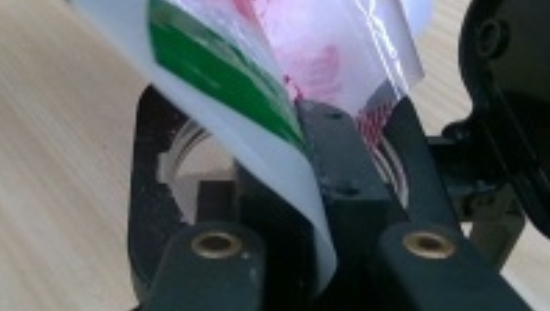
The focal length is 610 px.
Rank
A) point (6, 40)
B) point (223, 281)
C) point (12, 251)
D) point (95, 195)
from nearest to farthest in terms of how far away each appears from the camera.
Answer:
point (223, 281) → point (12, 251) → point (95, 195) → point (6, 40)

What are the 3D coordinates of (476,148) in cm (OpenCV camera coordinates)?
(4.9, -0.2, 15.2)

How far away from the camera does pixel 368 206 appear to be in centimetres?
8.1

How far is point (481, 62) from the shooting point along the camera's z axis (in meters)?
0.16

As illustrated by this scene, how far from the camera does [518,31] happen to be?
146 mm

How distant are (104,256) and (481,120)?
0.445ft

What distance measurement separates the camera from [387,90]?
142 mm

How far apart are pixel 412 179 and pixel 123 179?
13.2cm

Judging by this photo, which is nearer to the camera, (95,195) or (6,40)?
(95,195)

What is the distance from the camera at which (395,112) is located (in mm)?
157

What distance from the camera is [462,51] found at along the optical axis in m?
0.16

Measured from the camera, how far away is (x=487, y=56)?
15.4cm

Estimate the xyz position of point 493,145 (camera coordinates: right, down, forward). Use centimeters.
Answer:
(5.2, -0.3, 14.9)

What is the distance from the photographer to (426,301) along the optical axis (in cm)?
6.5

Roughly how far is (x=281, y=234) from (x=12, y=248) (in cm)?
16.3

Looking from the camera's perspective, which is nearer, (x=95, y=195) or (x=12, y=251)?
(x=12, y=251)

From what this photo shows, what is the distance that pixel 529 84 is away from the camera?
14.1cm

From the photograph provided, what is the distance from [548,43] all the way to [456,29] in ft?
0.67

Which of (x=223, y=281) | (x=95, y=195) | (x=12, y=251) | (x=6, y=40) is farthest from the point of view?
(x=6, y=40)

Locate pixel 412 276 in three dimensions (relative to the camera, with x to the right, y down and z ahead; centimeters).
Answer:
(1.5, 1.3, 6.9)

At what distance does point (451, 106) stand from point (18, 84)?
0.660 ft
